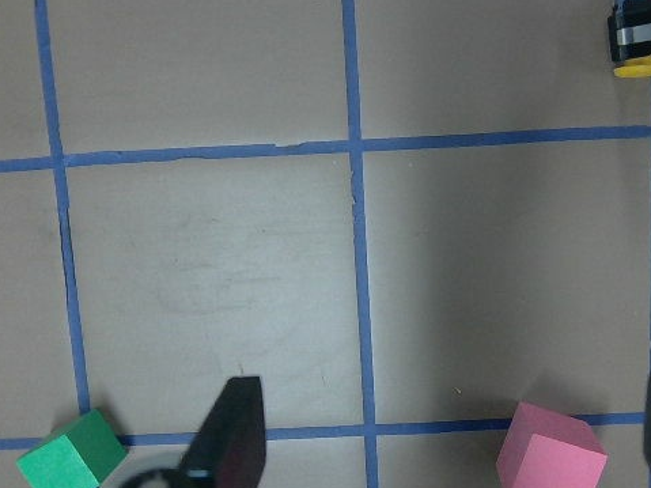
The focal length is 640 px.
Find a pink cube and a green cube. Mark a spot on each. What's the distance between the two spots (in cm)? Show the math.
Pink cube: pixel (552, 460), depth ≈ 47.0 cm
Green cube: pixel (68, 465), depth ≈ 49.3 cm
Gap across the image ≈ 37.1 cm
Depth gap = 49.3 − 47.0 = 2.3 cm
Total distance = √(gap across the image² + depth gap²) = √(37.1² + 2.3²) = 37.2 cm
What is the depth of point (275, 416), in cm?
53.0
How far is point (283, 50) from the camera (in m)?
0.493
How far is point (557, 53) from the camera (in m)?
0.493
